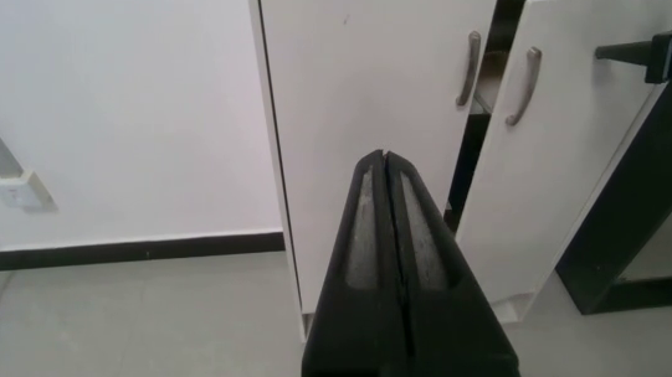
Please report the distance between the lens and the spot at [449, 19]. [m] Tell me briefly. Around 0.472 meters.
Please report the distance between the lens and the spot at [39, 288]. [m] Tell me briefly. Around 1.145 meters.
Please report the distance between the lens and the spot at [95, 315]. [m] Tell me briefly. Around 1.090 meters.
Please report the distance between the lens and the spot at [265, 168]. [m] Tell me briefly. Around 0.996 meters.
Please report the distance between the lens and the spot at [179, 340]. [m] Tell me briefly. Around 1.044 meters.
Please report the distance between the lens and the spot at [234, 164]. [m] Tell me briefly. Around 0.988 meters.
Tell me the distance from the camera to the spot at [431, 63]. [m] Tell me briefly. 0.510 meters, roughly.
